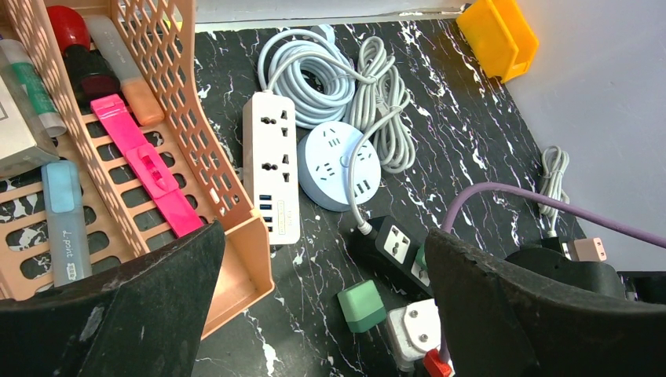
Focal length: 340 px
Depth to the white adapter at <416, 330>, please. 25.3 cm
Depth estimate for the loose green cube at <362, 306>, please. 36.4 cm
Range to the round white socket at <339, 165>? 40.3 cm
